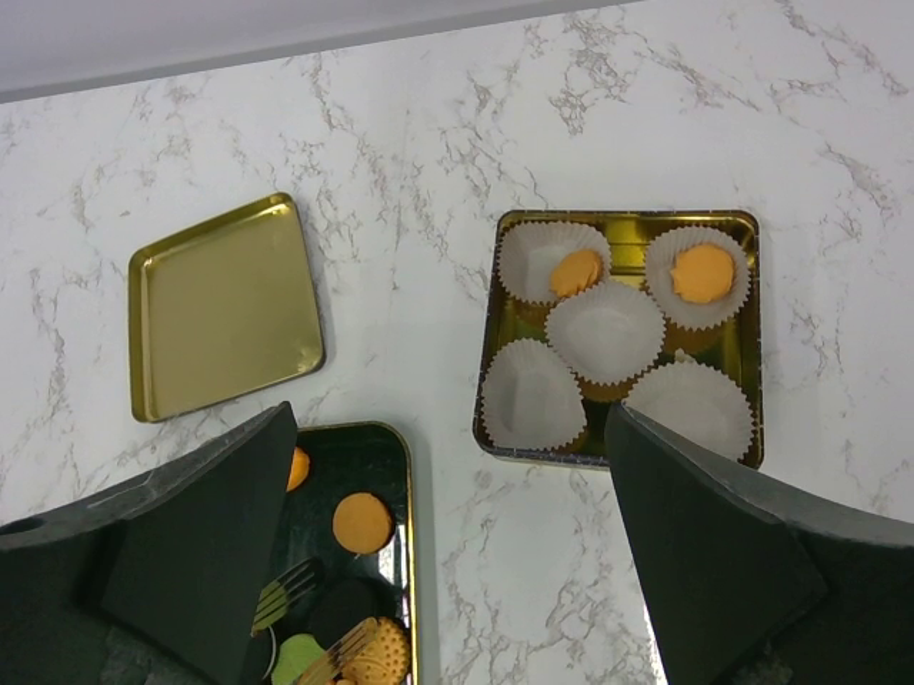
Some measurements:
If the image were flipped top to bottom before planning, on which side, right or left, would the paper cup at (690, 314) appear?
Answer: right
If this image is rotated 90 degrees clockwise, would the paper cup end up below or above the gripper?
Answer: below
